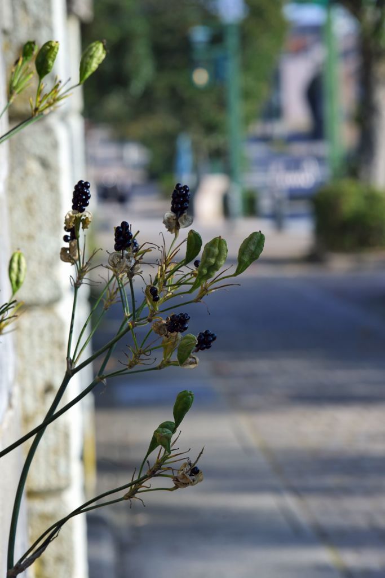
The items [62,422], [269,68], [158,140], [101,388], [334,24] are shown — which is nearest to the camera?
[62,422]

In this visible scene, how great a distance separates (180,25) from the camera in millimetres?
25969

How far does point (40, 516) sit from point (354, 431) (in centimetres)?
401

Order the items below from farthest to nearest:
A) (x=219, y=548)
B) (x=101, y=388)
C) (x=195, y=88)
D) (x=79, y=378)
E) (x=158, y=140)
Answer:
(x=158, y=140) → (x=195, y=88) → (x=101, y=388) → (x=219, y=548) → (x=79, y=378)

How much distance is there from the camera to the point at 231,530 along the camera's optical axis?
459 centimetres

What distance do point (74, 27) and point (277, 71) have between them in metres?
31.3

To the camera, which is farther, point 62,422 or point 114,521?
point 114,521

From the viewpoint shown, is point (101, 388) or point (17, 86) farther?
point (101, 388)

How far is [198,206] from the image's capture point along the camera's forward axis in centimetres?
2898

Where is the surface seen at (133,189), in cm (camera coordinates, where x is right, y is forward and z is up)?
(-335, 5028, 560)

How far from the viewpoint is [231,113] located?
83.8ft

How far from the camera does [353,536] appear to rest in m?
4.58

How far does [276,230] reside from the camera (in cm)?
2289

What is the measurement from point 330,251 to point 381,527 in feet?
40.4

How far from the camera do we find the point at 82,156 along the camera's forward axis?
545cm

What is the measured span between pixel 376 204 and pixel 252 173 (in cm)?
1636

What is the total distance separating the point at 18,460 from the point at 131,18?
20831 millimetres

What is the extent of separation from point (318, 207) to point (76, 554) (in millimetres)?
14784

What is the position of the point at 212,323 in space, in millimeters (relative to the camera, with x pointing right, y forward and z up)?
(244, 11000, -429)

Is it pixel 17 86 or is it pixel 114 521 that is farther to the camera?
pixel 114 521

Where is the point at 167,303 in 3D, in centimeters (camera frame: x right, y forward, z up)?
(-30, 1058, -17)

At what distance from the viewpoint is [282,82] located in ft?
119

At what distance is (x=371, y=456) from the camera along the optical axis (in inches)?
233
